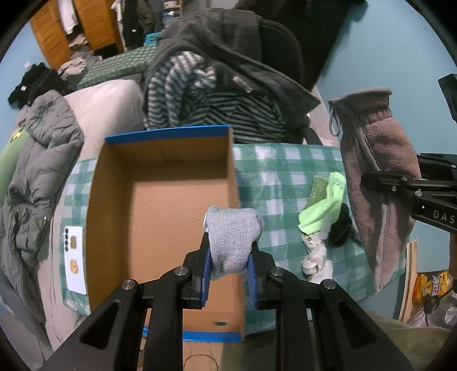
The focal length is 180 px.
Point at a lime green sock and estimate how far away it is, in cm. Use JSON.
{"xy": [310, 218], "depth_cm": 31.0}
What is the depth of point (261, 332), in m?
0.248
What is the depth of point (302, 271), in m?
0.291
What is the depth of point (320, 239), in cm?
28.6
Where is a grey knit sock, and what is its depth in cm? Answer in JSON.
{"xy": [234, 229], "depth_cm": 10.1}
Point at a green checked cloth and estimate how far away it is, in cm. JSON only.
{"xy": [132, 62], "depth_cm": 100.2}
